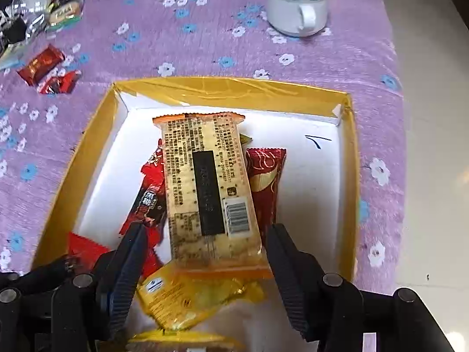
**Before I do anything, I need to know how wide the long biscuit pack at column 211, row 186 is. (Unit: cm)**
around 5.6 cm

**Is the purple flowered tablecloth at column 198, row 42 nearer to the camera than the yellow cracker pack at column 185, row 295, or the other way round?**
the yellow cracker pack

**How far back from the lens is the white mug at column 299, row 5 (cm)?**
around 25.4 cm

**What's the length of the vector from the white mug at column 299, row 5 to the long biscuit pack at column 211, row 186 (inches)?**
around 9.2 in

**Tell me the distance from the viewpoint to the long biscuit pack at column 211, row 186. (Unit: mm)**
around 179 mm

